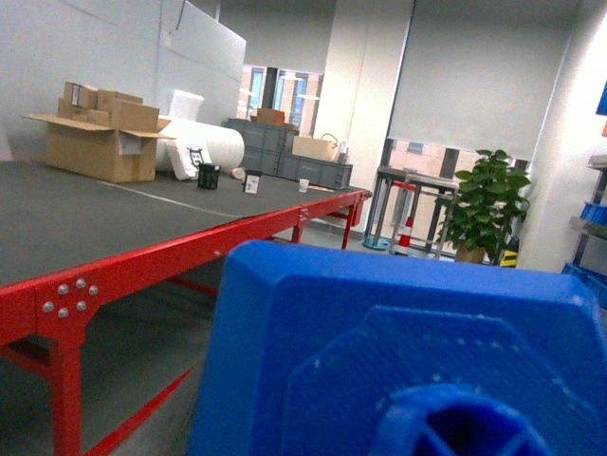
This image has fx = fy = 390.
Question: Report the depth value at point (224, 389). [centimetres]
Answer: 7.9 cm.

Question: Pick the nearer of point (57, 313) and point (516, 293).
Answer: Point (516, 293).

Question: Based on this photo, what's the distance between point (343, 382) and point (241, 341) in centimetres?
Answer: 2.2 cm.

Question: How far into the scene is point (402, 419), counting from the camera in centimetres?
Answer: 6.3 cm.

Question: Measure the straight-line distance from point (224, 389) to point (402, 419). [centimetres]
Answer: 3.7 cm.

Question: Checking: how far is point (372, 330) from my camera right now in centimetres?
Answer: 7.1 cm.

